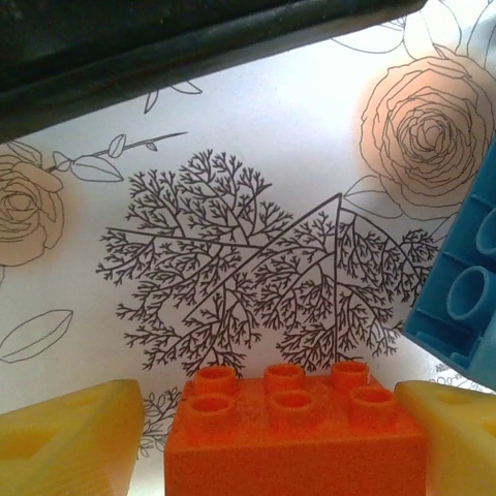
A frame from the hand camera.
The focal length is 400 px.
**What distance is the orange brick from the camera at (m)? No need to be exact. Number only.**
0.07

